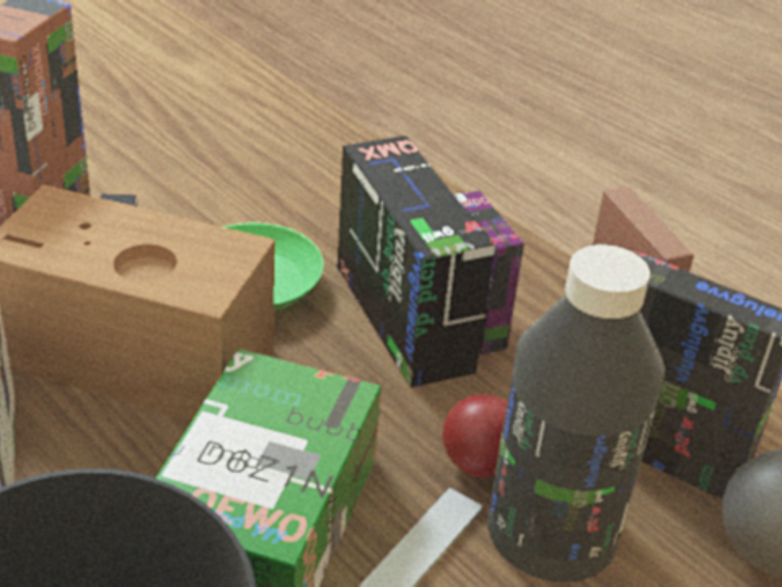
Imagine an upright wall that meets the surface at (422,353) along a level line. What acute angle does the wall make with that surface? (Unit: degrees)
0
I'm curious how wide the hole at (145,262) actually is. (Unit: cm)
3.2
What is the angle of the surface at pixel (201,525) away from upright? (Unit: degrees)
1
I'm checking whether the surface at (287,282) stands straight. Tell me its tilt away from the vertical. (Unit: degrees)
90
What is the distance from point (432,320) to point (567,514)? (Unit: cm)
13.7
